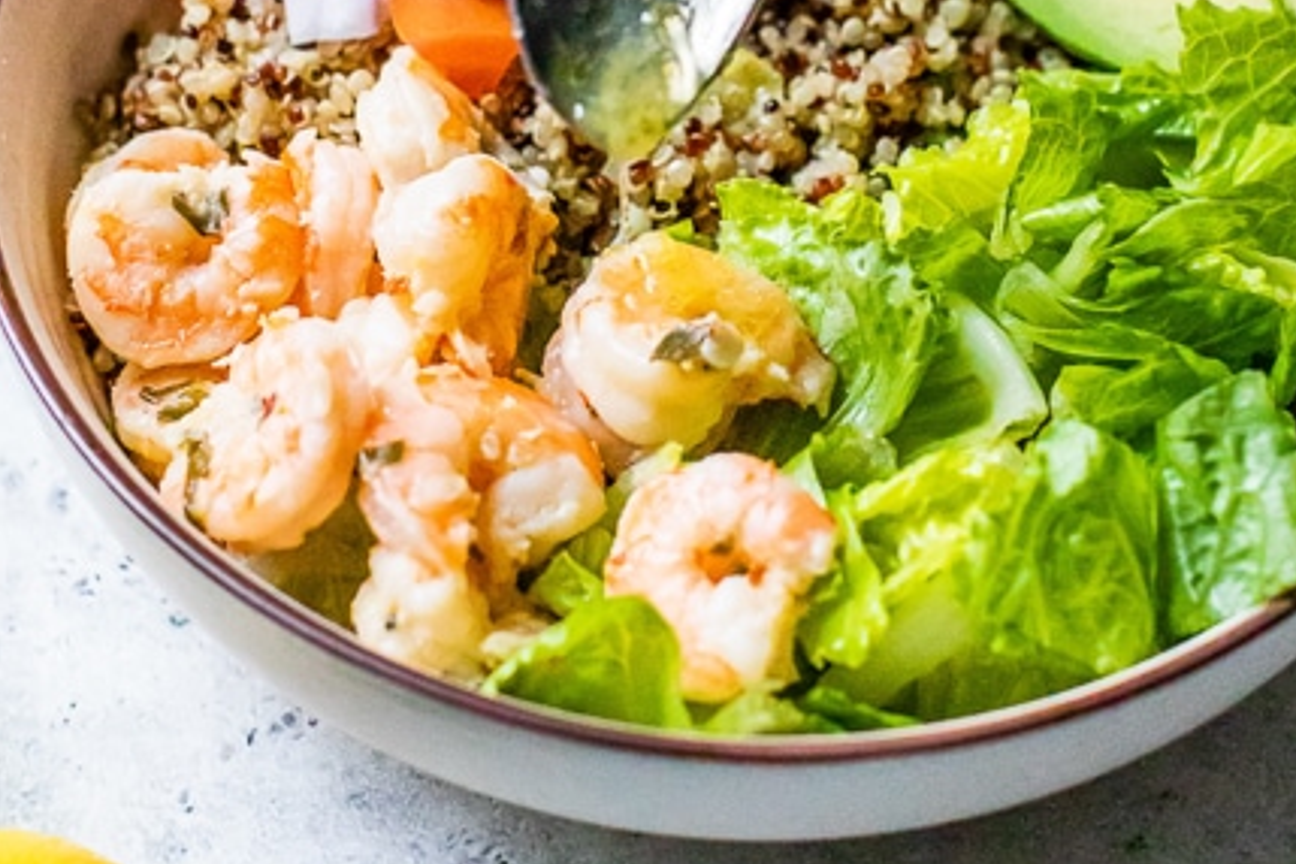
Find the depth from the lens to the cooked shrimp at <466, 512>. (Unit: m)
Around 0.432 meters.
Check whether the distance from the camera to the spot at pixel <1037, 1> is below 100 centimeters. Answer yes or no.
Yes.
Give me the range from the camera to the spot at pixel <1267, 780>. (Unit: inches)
Around 18.3 inches.
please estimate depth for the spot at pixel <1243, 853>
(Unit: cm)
Around 45.9 centimeters.
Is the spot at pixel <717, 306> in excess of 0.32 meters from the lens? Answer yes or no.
Yes.
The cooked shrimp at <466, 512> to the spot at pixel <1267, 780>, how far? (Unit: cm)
Around 11.1 centimeters.
